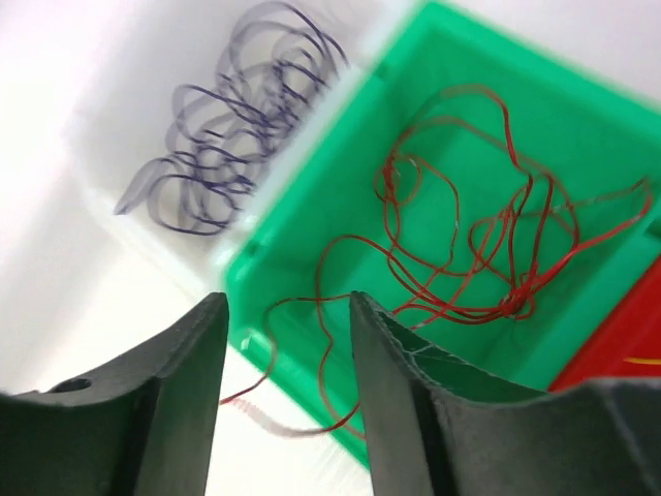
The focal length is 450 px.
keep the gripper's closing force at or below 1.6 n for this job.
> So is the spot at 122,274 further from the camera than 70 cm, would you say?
no
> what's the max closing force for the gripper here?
the gripper's closing force should stay at or below 1.6 n.
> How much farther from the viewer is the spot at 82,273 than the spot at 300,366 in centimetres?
8.7 cm
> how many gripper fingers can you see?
two
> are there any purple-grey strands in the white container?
yes, there are
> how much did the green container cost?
i can't tell its price from a photo.
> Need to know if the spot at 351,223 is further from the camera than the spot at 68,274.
no
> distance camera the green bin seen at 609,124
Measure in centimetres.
16.4 cm
